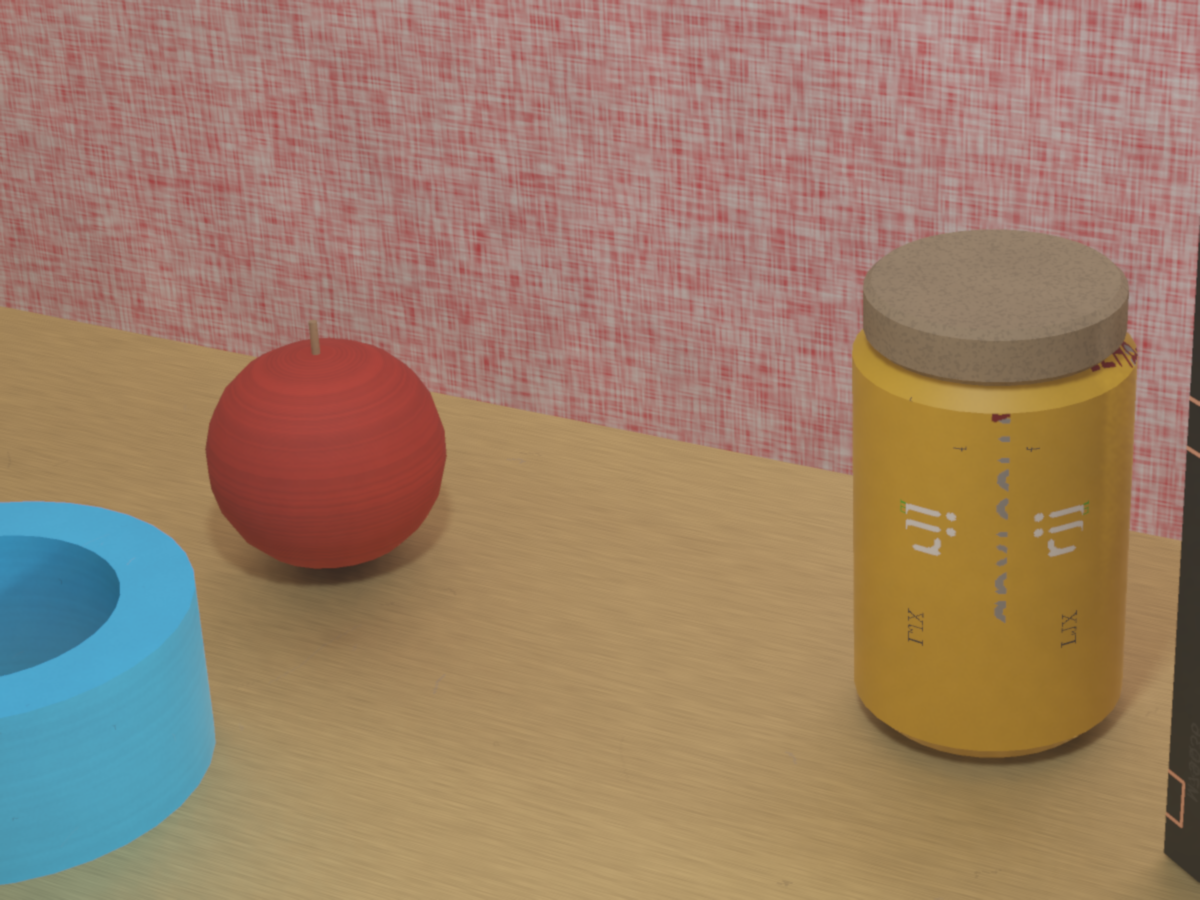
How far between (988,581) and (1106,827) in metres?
0.068

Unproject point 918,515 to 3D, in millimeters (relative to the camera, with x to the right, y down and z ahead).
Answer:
(79, 16, 680)

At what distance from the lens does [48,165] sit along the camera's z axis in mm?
1185

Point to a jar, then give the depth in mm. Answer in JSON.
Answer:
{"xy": [992, 490], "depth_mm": 669}

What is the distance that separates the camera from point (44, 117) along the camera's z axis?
1174 mm

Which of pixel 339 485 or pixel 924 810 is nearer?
pixel 924 810

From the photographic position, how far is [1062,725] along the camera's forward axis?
70.4cm

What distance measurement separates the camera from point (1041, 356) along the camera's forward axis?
0.656 metres

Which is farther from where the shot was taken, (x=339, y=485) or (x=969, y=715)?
(x=339, y=485)

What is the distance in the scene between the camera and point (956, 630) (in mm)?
689

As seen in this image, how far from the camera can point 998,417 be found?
2.163ft

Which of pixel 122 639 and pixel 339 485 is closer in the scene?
pixel 122 639

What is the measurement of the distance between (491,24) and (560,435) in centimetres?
22.3

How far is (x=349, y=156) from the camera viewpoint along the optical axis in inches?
43.44

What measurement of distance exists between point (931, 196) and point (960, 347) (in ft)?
1.102

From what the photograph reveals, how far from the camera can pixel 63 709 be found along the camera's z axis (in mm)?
669

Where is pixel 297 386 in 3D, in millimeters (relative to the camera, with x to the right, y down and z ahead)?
(-87, -18, 785)

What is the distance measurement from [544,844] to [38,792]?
12.6 cm
